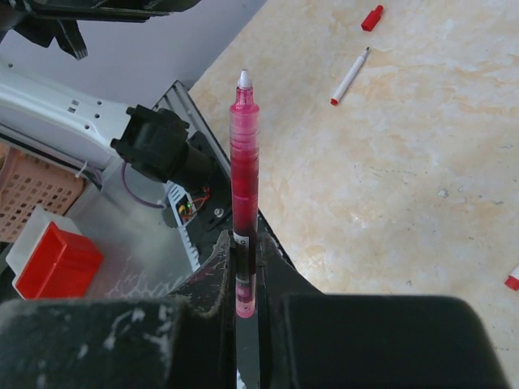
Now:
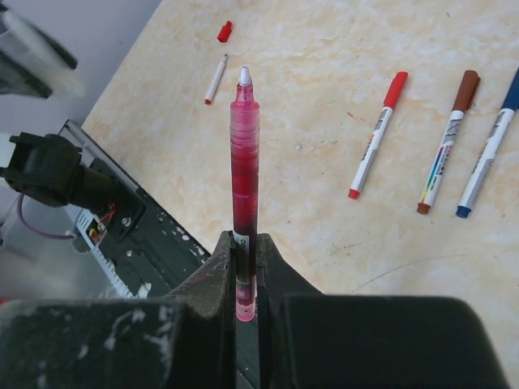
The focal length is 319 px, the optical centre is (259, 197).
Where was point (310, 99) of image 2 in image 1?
[473, 134]
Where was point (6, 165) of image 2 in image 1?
[119, 137]
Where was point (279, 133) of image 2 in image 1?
[419, 166]
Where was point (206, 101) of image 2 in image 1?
[332, 101]
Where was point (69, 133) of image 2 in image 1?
[175, 95]
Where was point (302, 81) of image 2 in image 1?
[468, 107]
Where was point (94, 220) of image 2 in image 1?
[186, 196]
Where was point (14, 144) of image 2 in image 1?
[129, 116]
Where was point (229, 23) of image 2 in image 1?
[380, 7]
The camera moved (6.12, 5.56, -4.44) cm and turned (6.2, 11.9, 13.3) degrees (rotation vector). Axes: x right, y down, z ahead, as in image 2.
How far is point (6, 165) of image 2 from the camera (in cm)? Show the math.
Same point in image 1: (119, 137)
Lens distortion: small
Corrected for the turn = (119, 137) rotated by (-6.2, -11.9, -13.3) degrees = (25, 212)
Disparity in y = 212 − 165 = 47 px
Pixels from centre = 212 − 197 = 15 px
Depth = (focal length × move down − pixels from centre × move ahead) / disparity = (319 × 5.56 − 15 × (-4.44)) / 47 = (1773.64 − (-66.6)) / 47 = 1840.24 / 47 = 39.2 cm
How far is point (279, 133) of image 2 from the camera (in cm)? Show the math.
Same point in image 1: (419, 166)
Lens distortion: small
Corrected for the turn = (419, 166) rotated by (-6.2, -11.9, -13.3) degrees = (336, 176)
Disparity in x = 336 − 279 = 57 px
Pixels from centre = 336 − 259 = 77 px
Depth = (focal length × move right − pixels from centre × move ahead) / disparity = (319 × 6.12 − 77 × (-4.44)) / 57 = (1952.28 − (-341.88)) / 57 = 2294.16 / 57 = 40.2 cm
